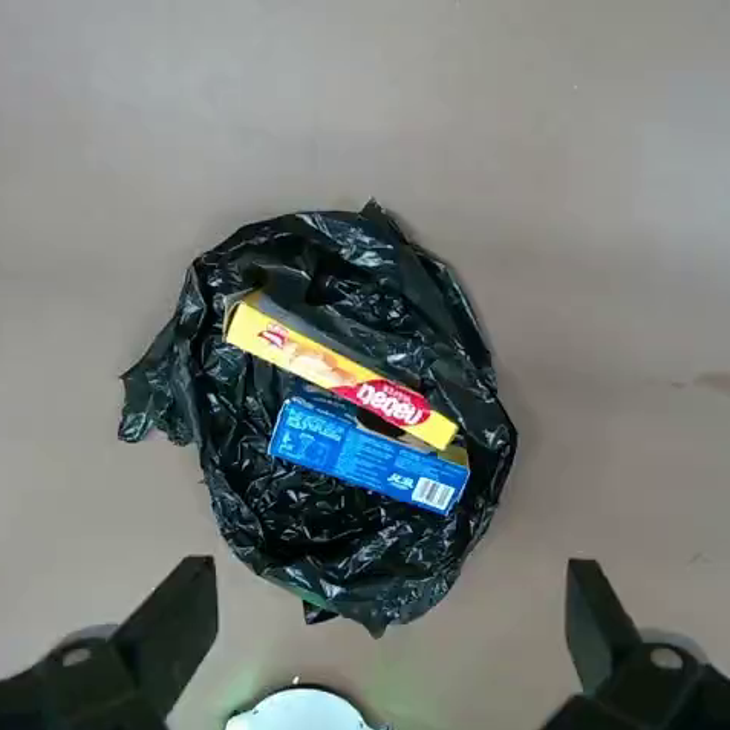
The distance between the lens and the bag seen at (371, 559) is 57cm.
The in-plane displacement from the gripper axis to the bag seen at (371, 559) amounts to 5cm to the left and 18cm down.
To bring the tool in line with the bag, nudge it left.
